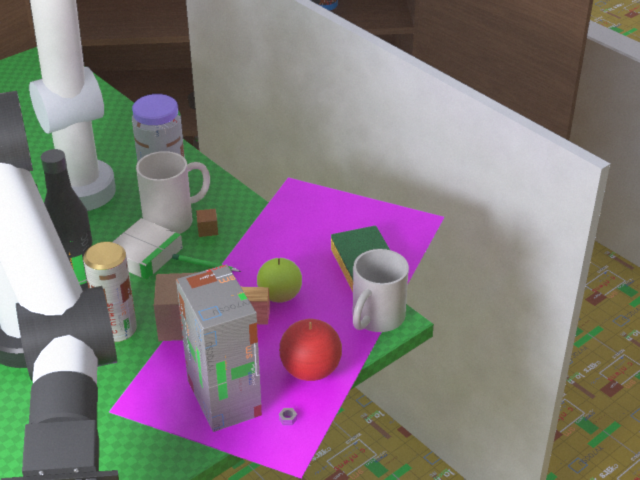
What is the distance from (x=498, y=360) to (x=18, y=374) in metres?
0.884

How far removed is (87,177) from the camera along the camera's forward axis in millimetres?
1635

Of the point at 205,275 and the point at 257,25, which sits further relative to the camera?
the point at 257,25

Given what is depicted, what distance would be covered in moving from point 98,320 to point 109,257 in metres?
0.207

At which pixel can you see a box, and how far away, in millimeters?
[148, 247], 1540 millimeters

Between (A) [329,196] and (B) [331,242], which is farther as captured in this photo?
(A) [329,196]

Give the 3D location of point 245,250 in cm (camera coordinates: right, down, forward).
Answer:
(-10.8, 1.5, 157.3)

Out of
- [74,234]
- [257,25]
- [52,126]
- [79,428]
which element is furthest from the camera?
[257,25]

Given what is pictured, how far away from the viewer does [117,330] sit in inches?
55.64

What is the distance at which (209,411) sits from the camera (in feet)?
4.246

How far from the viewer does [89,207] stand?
5.387 feet

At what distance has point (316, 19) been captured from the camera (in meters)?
1.916

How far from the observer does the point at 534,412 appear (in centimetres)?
190.7

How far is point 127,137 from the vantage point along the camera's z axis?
180.4 centimetres

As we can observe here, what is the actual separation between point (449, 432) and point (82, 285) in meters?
0.954

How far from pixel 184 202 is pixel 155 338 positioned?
0.237 metres

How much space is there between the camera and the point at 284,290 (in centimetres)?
145.3

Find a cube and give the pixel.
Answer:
[207,222]

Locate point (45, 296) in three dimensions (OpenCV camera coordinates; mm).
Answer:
(-292, 60, 1155)
